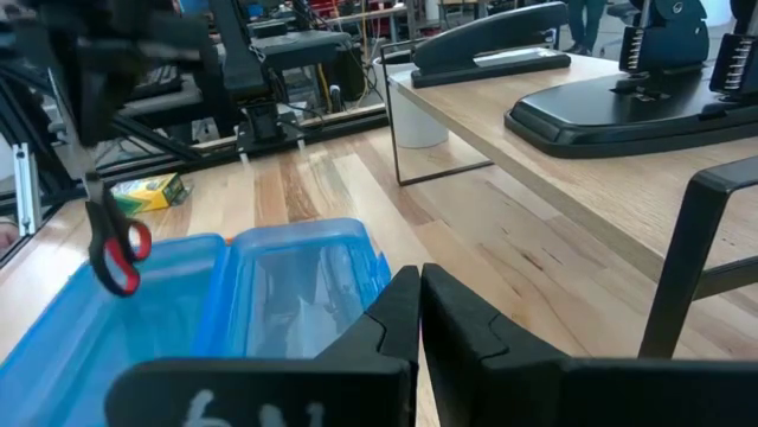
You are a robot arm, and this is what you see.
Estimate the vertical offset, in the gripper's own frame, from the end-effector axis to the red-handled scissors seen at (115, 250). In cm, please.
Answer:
down: 9.3 centimeters
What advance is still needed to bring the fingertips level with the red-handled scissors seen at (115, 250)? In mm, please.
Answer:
around 207 millimeters
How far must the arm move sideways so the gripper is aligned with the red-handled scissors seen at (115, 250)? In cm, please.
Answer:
left: 25.0 centimeters
